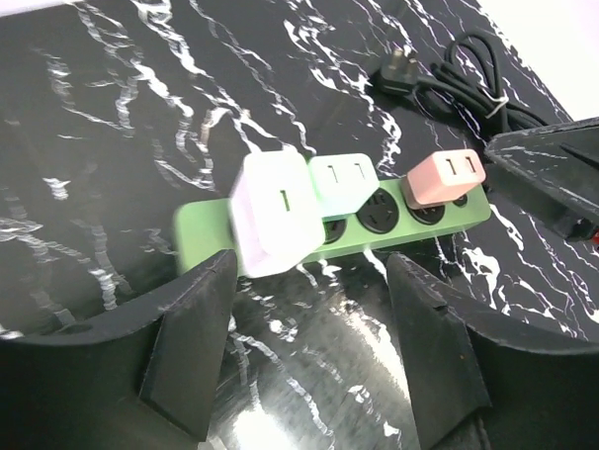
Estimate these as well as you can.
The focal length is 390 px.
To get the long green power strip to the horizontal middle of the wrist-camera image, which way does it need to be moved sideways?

right

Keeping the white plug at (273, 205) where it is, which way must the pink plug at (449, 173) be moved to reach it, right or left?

left

